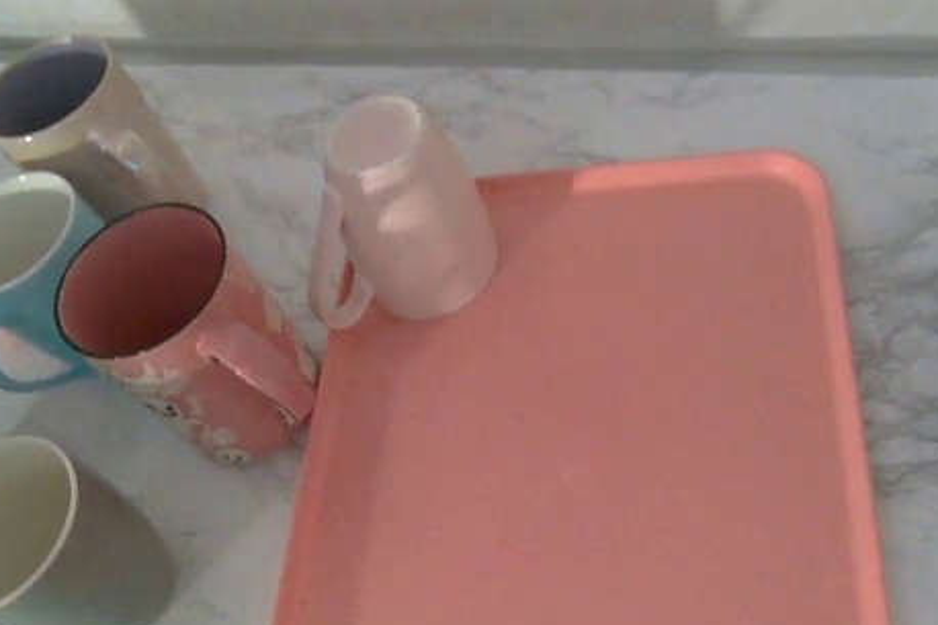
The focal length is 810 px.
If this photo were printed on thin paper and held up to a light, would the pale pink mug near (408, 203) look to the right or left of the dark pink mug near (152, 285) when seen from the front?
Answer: right
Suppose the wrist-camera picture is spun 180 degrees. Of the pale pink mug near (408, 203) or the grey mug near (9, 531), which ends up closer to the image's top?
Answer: the grey mug
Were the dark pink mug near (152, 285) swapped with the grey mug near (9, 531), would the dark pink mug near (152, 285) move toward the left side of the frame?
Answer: yes
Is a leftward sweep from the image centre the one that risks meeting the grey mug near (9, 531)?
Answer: yes
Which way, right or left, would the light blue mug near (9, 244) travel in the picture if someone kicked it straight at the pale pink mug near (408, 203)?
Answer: right
